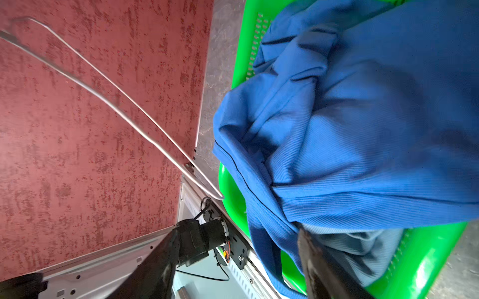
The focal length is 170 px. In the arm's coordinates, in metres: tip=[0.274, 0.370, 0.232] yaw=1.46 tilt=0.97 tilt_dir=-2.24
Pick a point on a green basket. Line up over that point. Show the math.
Green basket: pixel (426, 245)
Going straight down, the gripper lands at: (321, 203)
Offset right in the picture ~ 0.065 m
Offset up in the picture ~ -0.015 m
Picture right, in the arm's axes = (cos(yaw), sin(yaw)) = (cos(1.46), sin(1.46)) = (0.111, 0.994)
Picture up, in the arm's axes = (-sin(yaw), cos(yaw)) = (-0.994, 0.111)
Move = offset right * picture right + offset up * picture up = 0.065 * (0.111, 0.994) + (-0.015) * (-0.994, 0.111) = (0.022, 0.063) m
Target = tip + move = (0.274, 0.370) + (0.022, 0.063) = (0.296, 0.433) m
Length of the move = sqrt(0.022**2 + 0.063**2) = 0.067 m
Already lined up (within 0.02 m)? 0.067 >= 0.02, so no
